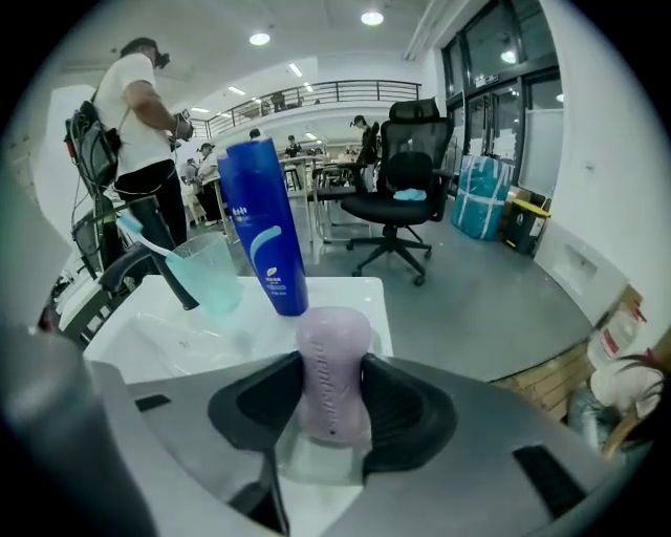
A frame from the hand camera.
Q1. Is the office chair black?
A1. Yes, it's black.

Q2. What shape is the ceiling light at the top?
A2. Round

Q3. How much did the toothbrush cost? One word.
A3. Unknown

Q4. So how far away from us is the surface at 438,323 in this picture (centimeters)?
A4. 68.4

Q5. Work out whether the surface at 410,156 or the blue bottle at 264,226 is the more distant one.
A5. surface at 410,156

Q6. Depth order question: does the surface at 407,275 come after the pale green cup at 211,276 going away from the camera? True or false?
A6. true

